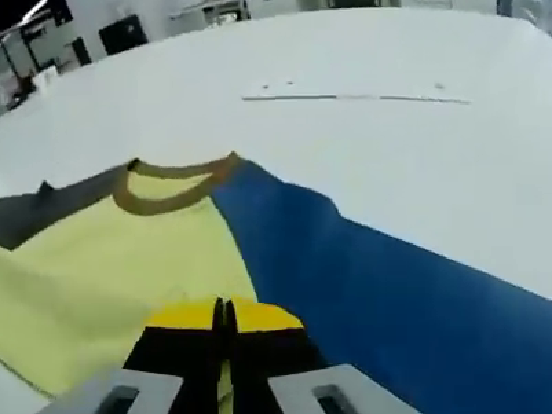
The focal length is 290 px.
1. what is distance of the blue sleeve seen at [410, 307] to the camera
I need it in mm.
approximately 142 millimetres
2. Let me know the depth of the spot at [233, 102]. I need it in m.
approximately 0.362 metres
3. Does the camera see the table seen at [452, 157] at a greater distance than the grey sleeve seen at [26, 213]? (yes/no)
no
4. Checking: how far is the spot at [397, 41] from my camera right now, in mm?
approximately 430 millimetres
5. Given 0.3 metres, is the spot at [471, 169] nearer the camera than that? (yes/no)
yes
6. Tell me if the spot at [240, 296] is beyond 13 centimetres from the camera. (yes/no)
yes
